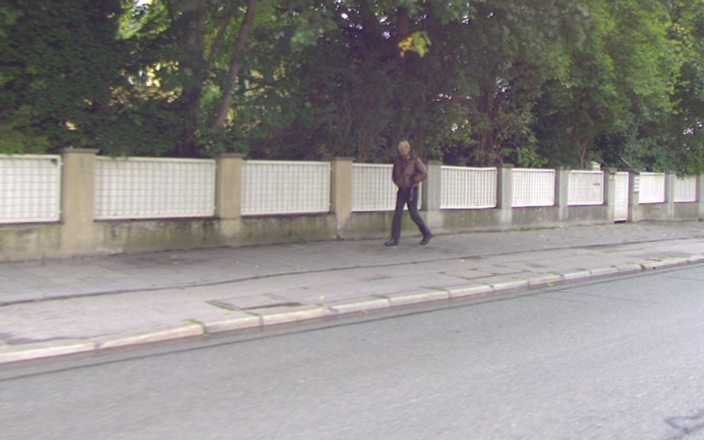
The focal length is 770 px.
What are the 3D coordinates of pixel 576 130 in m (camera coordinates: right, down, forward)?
(6.13, -2.43, 22.40)

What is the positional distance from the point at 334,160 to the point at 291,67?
1.86m

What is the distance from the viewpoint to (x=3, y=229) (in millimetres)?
9584

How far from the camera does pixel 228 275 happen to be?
9.79m

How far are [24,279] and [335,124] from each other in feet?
23.4

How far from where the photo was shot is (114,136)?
1082 cm

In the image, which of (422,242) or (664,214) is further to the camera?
(664,214)

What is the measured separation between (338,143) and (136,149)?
4599 millimetres

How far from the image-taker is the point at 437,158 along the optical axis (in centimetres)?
1659

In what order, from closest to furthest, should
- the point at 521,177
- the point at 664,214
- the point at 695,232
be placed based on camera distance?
the point at 521,177
the point at 695,232
the point at 664,214

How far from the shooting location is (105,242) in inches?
424

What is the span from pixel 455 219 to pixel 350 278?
708 centimetres

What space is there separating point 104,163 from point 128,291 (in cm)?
309

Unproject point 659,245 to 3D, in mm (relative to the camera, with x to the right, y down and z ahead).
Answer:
(6565, 480, 17937)

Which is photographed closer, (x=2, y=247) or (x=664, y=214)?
(x=2, y=247)

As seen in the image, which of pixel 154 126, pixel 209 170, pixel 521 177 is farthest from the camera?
pixel 521 177

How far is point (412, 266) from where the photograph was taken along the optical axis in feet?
39.1

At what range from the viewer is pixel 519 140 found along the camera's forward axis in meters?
20.8

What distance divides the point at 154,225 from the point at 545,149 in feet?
40.4

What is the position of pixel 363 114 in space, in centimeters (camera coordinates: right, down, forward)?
(21, -211, 1599)

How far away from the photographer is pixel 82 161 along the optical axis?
34.2ft

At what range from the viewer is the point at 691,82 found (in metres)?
25.6

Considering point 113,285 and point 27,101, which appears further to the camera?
point 27,101
